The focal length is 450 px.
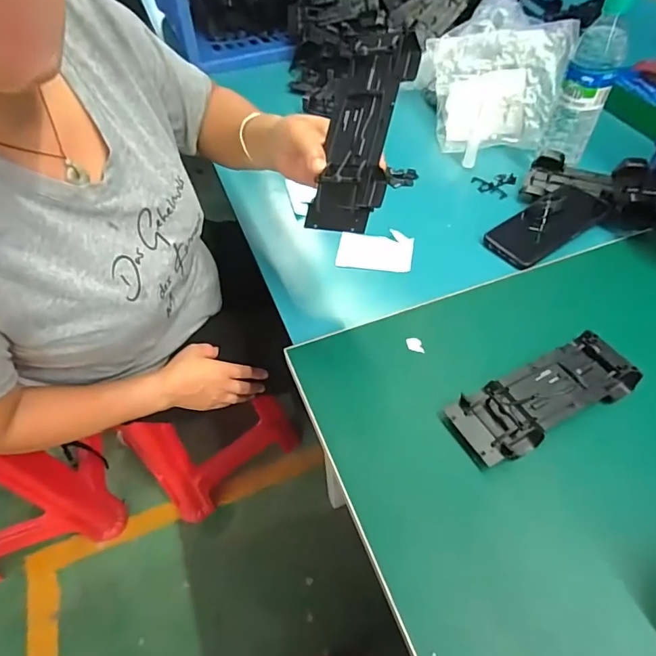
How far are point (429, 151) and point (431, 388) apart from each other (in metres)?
0.501

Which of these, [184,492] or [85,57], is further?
[184,492]

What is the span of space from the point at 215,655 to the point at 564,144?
1224 mm

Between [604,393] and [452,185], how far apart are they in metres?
0.430

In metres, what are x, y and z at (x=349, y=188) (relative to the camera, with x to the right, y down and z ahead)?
(0.021, -0.131, 0.452)

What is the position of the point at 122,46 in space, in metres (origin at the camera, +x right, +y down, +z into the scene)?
(-0.214, -0.288, 0.503)

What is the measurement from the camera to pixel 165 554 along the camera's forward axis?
1069mm

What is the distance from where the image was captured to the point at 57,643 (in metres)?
0.975

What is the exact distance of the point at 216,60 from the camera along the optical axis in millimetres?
1100

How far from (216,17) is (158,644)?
58.16 inches

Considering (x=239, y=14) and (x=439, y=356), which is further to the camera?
(x=239, y=14)

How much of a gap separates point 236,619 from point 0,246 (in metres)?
0.976

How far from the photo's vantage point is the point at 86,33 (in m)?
0.479

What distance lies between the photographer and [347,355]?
1.662 feet

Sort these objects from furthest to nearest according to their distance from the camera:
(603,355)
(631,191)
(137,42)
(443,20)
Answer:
(443,20)
(631,191)
(137,42)
(603,355)

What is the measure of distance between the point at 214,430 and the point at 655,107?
116.0cm

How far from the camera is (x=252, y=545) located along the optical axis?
1066mm

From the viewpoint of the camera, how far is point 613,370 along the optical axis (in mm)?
451

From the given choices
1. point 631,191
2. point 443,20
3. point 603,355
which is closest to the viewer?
point 603,355

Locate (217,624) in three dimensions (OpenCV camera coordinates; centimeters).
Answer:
(-26.2, 70.9, 98.8)

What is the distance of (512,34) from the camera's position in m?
0.827

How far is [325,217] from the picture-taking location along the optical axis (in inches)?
18.58

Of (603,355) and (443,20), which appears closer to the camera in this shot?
(603,355)
